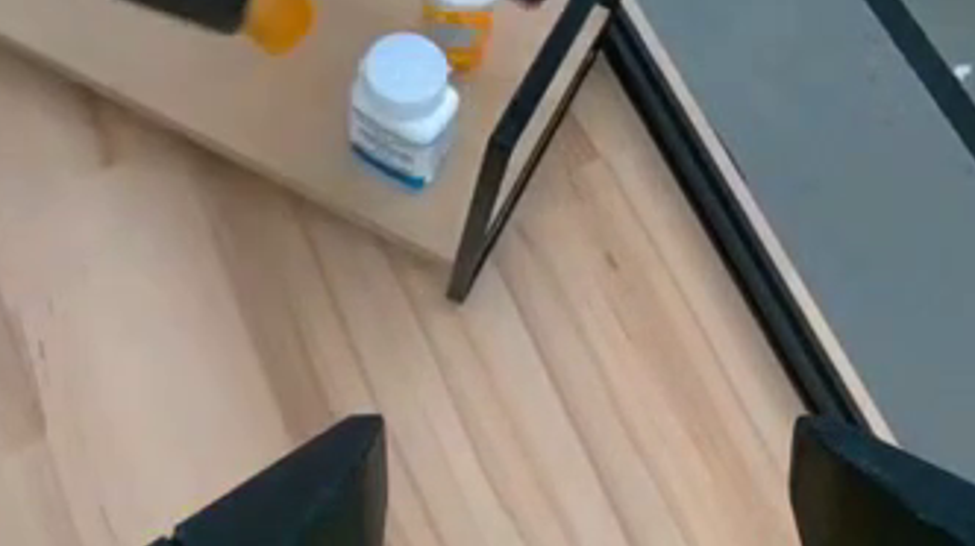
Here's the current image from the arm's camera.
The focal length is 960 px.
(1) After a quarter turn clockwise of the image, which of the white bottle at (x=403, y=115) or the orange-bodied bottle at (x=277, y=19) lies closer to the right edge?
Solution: The orange-bodied bottle.
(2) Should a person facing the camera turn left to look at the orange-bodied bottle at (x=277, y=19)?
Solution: No.
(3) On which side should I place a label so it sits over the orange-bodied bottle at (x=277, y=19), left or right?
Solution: Left.
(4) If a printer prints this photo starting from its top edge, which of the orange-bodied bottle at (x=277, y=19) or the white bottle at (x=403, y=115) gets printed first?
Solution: The orange-bodied bottle.
